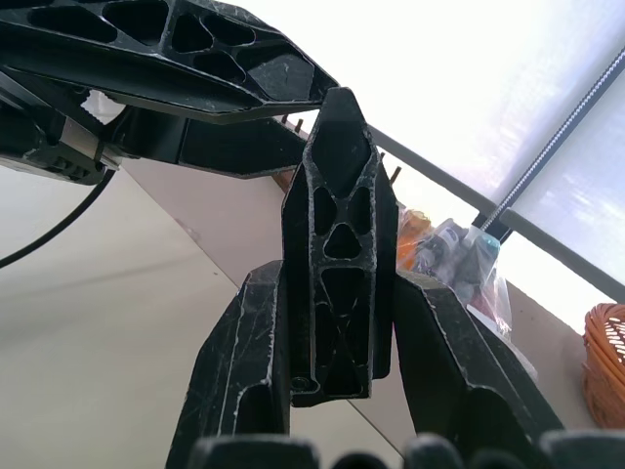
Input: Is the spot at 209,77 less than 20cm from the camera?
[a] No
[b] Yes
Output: [b] Yes
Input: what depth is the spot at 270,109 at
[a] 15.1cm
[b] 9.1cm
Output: [b] 9.1cm
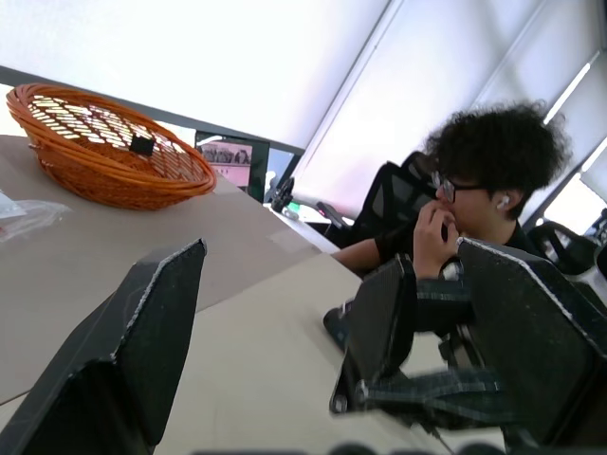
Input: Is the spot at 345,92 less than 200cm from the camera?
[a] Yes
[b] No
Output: [a] Yes
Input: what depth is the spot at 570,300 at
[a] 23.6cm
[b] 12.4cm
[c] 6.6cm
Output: [c] 6.6cm
